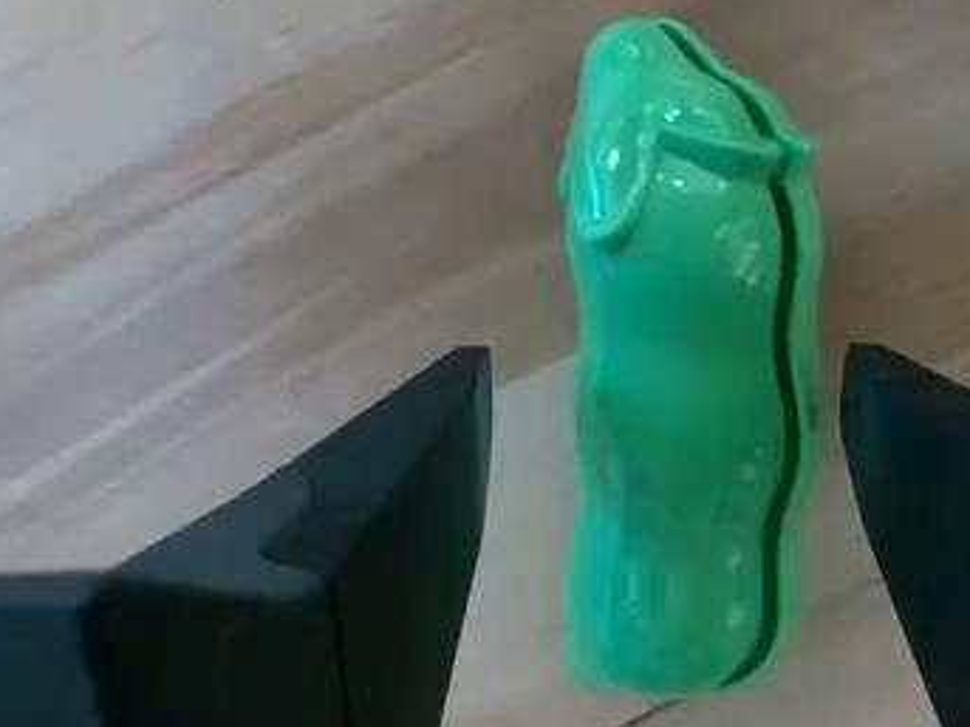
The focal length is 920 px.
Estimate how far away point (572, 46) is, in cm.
12.5
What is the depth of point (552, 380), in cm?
13.2
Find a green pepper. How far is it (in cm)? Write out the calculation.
Location: (680, 366)
Edge pixels: (577, 358), (817, 355)
Span in the image = sqrt((817 - 577)^2 + (358 - 355)^2) = 240 px
Real span ≈ 2.9 cm
Distance from the camera = focal length * real span / span in the image = 920 * 2.9 / 240 = 11.1 cm
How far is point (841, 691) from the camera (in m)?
0.138
